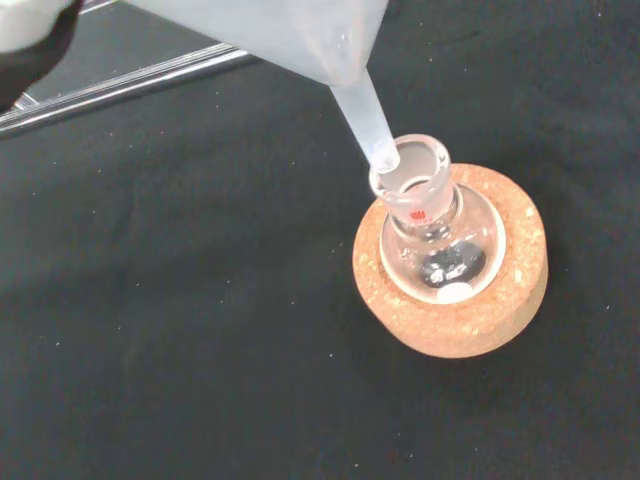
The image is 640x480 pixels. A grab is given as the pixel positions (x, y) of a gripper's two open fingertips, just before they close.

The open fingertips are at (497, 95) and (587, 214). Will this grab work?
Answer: No

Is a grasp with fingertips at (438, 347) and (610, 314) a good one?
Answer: No

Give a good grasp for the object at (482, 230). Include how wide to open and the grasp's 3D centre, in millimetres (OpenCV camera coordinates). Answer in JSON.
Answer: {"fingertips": [[349, 214], [485, 147]], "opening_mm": 48, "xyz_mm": [30, -19, 197]}

